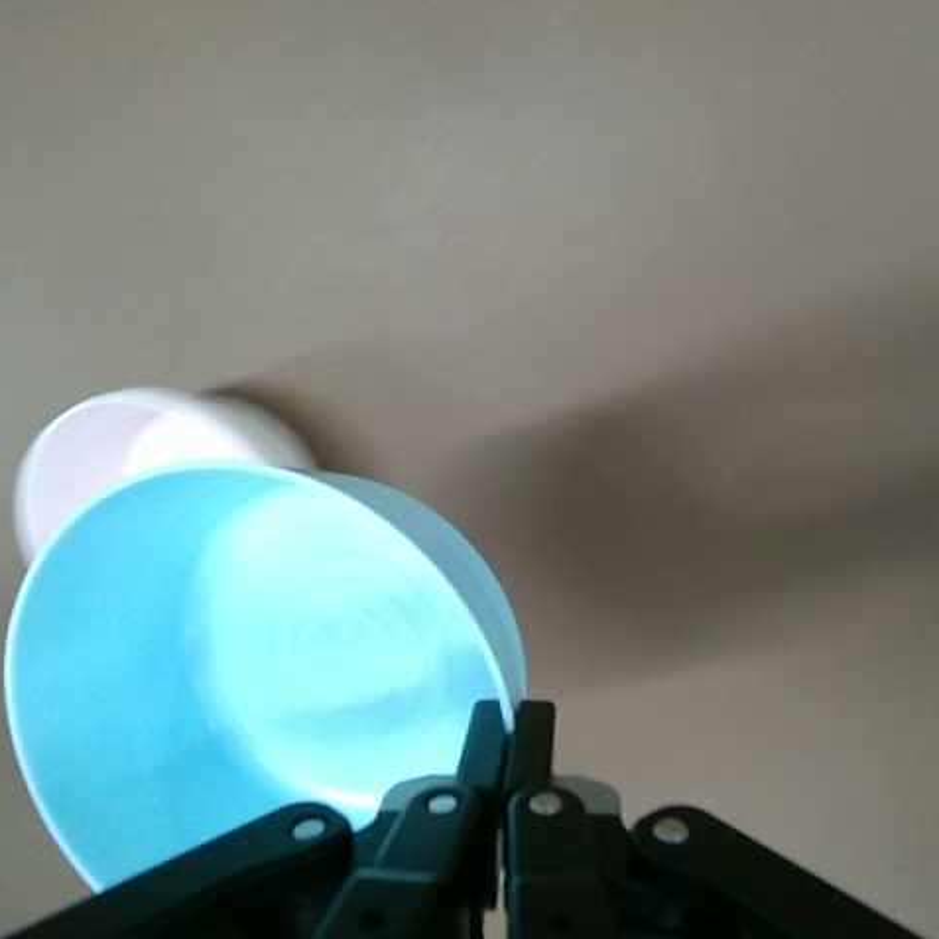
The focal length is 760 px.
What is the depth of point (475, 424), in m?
0.325
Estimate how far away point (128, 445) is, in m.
0.327
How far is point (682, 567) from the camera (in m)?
0.326
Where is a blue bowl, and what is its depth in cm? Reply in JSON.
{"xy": [245, 638], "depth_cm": 19.3}
